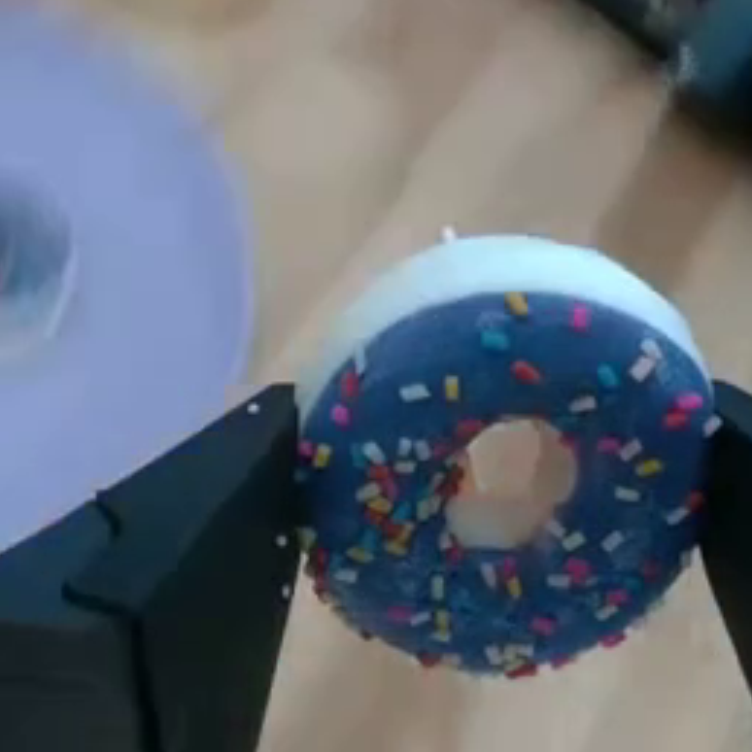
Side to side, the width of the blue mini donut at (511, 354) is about 1.6 inches.
